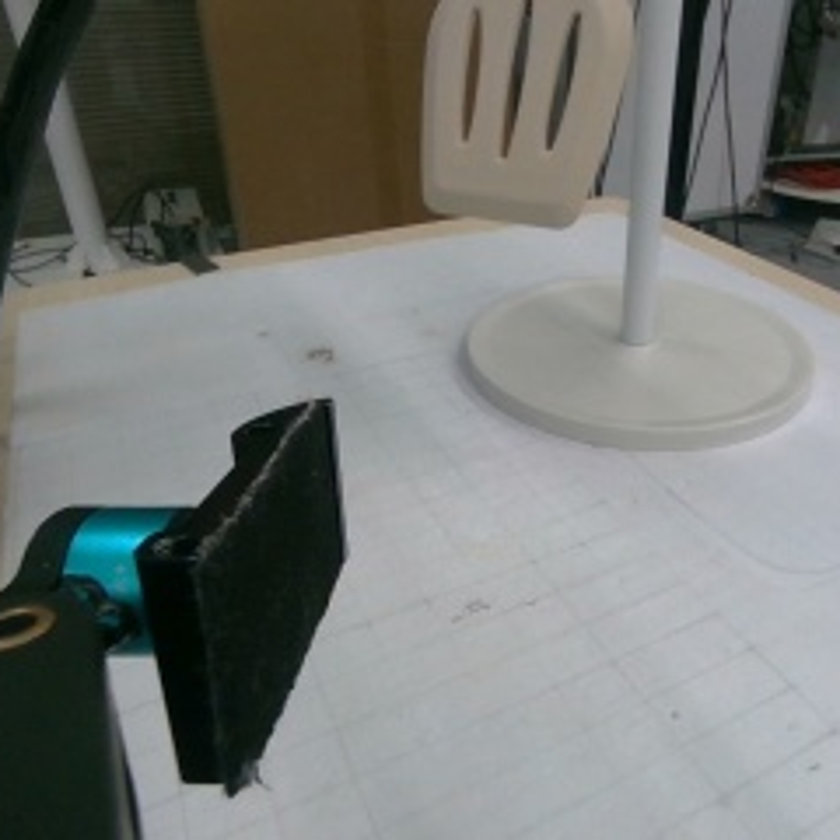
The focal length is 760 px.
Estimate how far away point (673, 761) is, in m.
0.23
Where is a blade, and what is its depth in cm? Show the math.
Pixel: (523, 106)
Edges: (425, 113), (614, 113)
Span in the image = 614 - 425 = 189 px
Real span ~ 7.4 cm
Depth = focal length * real span / span in the image = 760 * 7.4 / 189 = 29.8 cm
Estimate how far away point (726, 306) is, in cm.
51.0
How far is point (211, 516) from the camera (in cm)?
7.1
